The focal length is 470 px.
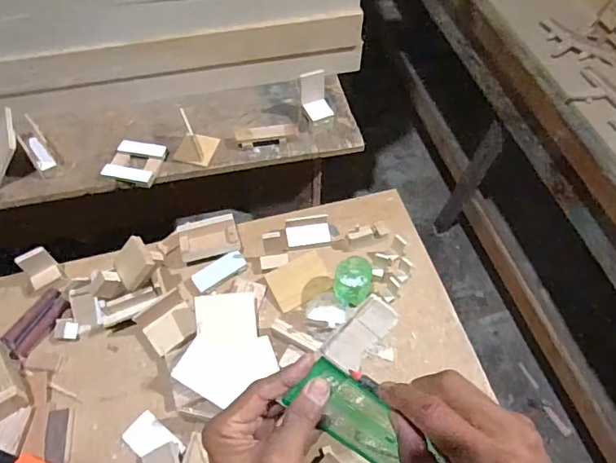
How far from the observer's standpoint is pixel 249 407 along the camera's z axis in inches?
12.78

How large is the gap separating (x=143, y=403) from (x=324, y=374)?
431mm

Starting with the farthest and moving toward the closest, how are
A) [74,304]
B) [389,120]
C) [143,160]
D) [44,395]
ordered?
[389,120] > [143,160] > [74,304] > [44,395]

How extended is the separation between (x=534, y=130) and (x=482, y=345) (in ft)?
2.394

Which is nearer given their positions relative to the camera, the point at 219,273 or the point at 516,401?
the point at 219,273

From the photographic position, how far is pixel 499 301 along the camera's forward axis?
5.301ft

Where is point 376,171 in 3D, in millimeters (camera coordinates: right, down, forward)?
(282, -245, 1912)

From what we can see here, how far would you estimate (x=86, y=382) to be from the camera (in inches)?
26.66

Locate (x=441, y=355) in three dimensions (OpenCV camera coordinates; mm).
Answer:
(200, 186, 699)

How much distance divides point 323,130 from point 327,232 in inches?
8.90

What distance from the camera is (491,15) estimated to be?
3.993 feet

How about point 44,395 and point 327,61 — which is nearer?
point 44,395

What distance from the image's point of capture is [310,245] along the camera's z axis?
806 millimetres

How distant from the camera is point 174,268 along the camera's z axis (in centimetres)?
79.2

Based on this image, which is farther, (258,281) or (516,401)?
(516,401)

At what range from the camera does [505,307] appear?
1.587 meters

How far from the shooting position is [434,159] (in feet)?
6.092

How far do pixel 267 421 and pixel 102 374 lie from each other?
44.1 centimetres

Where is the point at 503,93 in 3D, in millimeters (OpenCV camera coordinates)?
(536, -377, 1275)

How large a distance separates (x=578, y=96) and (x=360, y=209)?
0.607m

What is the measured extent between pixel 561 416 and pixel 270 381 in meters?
1.330

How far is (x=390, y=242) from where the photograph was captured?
78.1 cm

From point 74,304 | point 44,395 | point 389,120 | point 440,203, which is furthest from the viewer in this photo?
point 389,120
